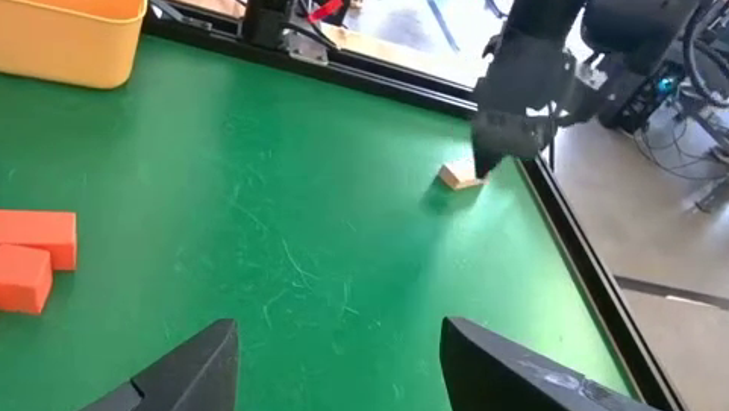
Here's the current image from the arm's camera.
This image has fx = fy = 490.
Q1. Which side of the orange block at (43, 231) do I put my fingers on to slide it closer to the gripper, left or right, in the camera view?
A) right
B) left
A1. B

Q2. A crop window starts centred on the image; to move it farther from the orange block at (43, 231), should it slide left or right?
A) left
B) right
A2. B

